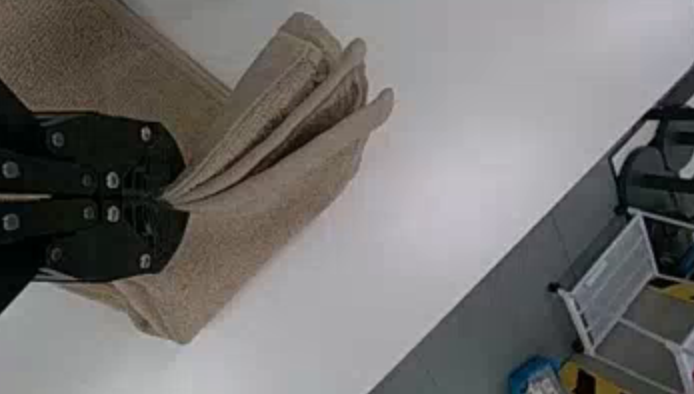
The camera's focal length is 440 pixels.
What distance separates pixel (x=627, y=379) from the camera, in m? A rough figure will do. 1.82 m.
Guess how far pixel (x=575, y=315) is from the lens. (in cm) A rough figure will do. 184 cm.
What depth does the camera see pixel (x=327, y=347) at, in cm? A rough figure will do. 39 cm.
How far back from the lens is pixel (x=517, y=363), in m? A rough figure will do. 1.85 m.
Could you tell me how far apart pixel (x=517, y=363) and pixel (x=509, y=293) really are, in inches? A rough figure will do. 13 in.
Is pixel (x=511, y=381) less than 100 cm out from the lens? No.
